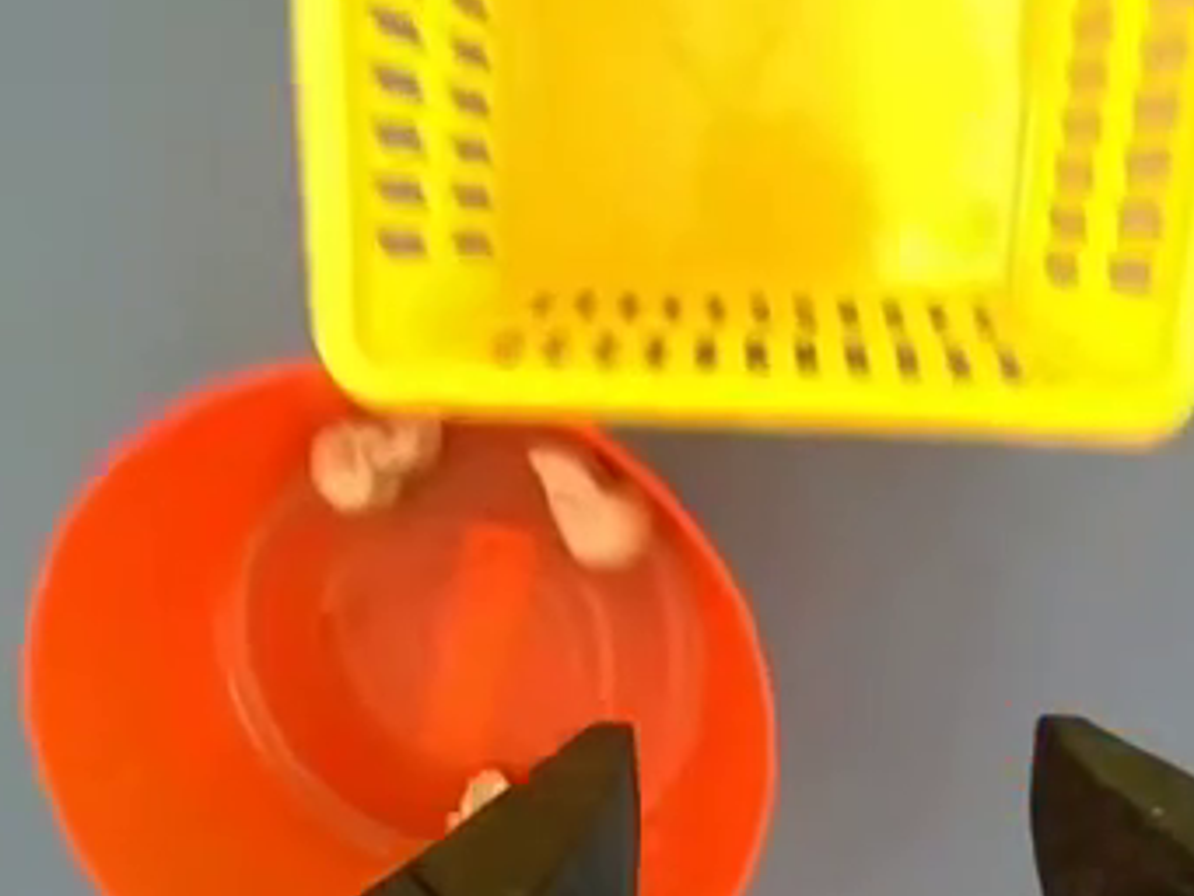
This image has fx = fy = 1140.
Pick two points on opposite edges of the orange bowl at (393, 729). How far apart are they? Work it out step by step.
Actual span ≈ 11.5 cm
Edge pixels: (22, 656), (770, 697)
Span in the image = √((770 − 22)² + (697 − 656)²) = 749 px
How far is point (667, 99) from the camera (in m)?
0.185
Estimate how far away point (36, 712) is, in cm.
17.5
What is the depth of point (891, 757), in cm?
21.9
